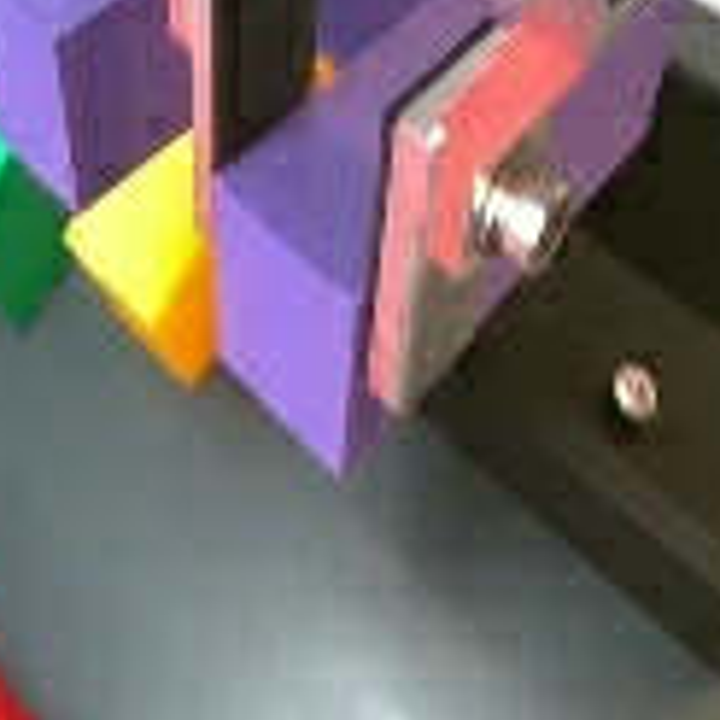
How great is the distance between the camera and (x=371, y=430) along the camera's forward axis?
0.163m

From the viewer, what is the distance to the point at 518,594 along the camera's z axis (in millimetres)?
248

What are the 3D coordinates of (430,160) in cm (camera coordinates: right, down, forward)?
(0.9, -1.9, 11.8)

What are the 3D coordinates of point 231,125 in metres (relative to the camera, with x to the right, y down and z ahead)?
(-0.022, -0.030, 0.156)

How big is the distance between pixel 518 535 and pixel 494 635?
0.070 feet

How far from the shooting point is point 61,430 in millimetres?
282

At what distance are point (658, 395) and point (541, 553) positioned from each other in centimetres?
4.4

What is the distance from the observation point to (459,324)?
0.488 ft

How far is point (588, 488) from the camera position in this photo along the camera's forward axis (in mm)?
209

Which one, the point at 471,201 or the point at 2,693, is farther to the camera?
the point at 2,693

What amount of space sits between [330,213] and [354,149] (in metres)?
0.014

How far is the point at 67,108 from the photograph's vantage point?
182mm

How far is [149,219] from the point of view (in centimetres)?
25.5

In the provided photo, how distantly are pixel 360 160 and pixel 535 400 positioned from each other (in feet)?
0.234

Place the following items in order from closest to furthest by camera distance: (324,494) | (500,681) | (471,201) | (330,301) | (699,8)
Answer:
(471,201), (330,301), (500,681), (324,494), (699,8)

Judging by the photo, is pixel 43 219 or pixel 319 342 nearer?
pixel 319 342

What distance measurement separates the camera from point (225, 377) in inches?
10.99

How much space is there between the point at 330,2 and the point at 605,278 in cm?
9.6

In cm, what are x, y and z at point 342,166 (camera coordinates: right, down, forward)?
(-0.3, -2.5, 16.0)

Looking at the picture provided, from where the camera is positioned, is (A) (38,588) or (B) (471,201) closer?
(B) (471,201)

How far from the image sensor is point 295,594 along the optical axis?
256mm

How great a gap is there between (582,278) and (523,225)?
150mm

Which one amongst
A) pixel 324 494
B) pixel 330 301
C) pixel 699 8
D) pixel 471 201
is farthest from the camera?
pixel 699 8
